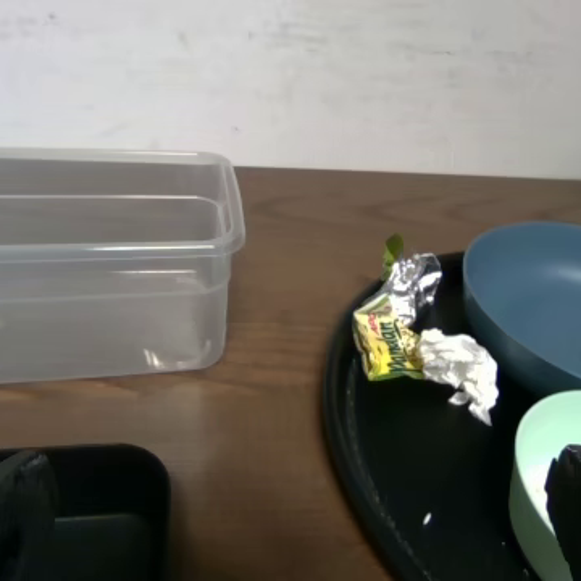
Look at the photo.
Q1. Determine the left-right offset of the round black tray at 420,459 from the fingertips. I need it in cm.
A1. 6.5 cm right

Q2. If the end effector travels 20 cm straight along where it's pointed, does it stop short of the round black tray at 420,459?
A2. nope

